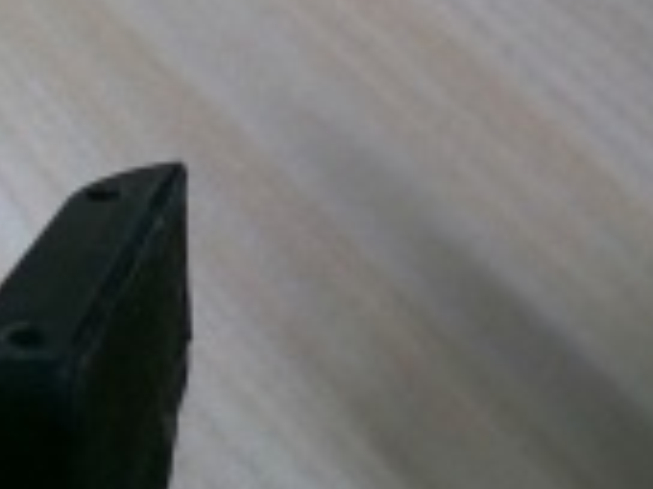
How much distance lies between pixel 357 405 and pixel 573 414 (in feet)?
0.086

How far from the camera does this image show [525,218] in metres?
0.129

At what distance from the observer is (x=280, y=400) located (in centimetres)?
13.3

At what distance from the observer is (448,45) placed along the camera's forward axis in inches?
5.24

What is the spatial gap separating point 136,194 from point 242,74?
49mm

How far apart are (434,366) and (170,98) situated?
0.050 metres

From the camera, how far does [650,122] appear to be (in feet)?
0.415

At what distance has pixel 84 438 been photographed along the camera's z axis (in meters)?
0.071

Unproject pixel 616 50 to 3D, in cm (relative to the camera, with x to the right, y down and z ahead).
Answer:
(3.6, -2.4, 12.8)

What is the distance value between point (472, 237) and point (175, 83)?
0.149 feet

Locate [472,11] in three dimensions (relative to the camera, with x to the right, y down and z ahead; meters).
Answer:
(0.019, -0.030, 0.133)

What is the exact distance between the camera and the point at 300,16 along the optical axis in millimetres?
138

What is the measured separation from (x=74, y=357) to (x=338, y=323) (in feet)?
0.215

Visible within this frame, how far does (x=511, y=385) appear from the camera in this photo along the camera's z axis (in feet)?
0.417

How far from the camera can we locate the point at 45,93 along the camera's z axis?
146mm

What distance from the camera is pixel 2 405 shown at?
0.070 m

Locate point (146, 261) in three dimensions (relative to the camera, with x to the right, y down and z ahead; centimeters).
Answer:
(-1.5, 0.1, 8.6)

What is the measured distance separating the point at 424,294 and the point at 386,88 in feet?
0.089
